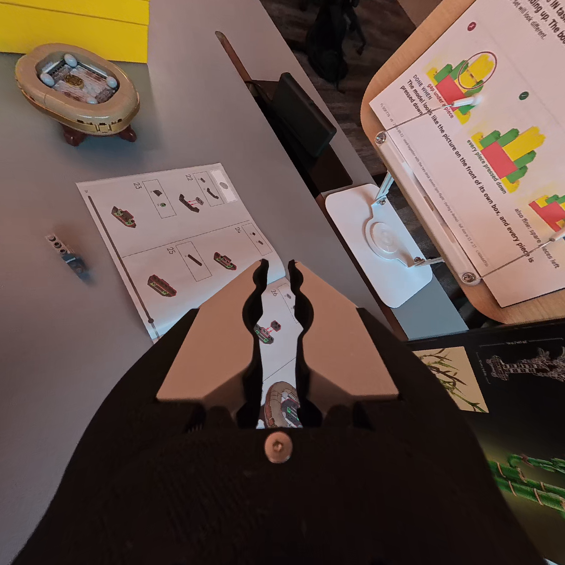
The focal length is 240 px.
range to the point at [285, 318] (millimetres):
308
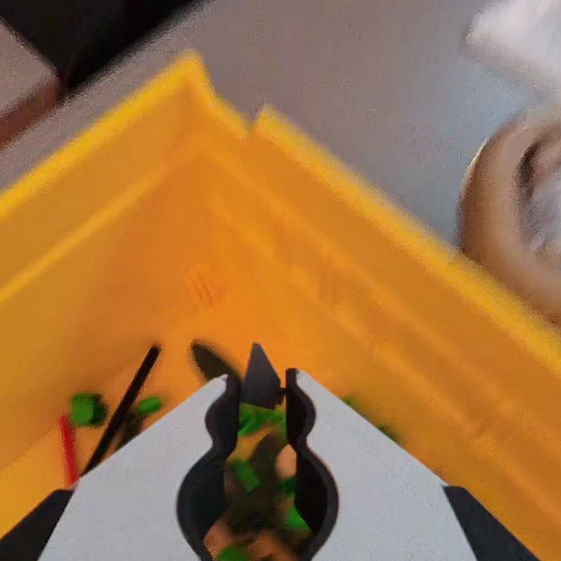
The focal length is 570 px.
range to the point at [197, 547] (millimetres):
94
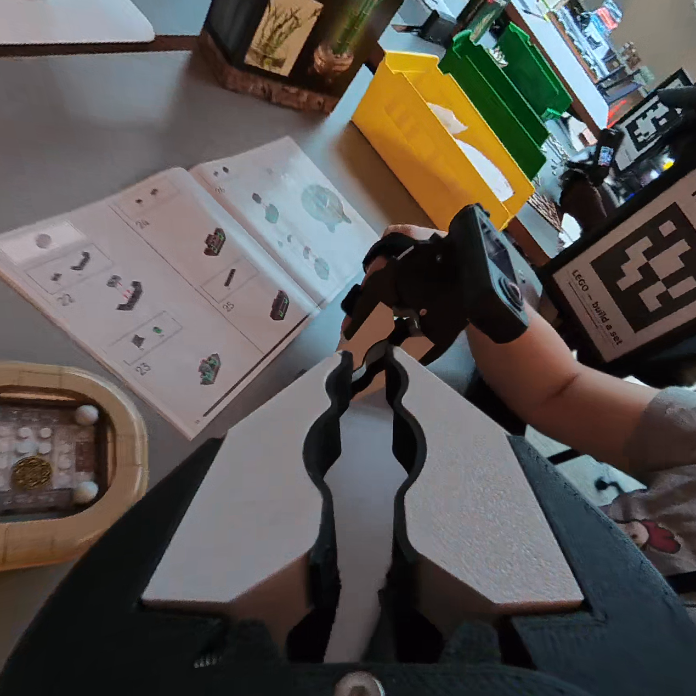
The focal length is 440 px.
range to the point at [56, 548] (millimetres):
192
